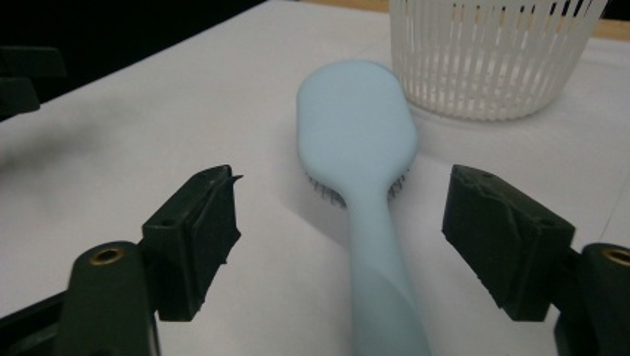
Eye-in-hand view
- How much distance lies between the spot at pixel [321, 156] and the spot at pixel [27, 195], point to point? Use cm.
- ~25 cm
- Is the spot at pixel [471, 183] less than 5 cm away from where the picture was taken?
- no
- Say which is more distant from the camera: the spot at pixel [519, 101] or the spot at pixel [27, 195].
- the spot at pixel [27, 195]
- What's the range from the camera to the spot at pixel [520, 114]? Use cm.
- ~22 cm
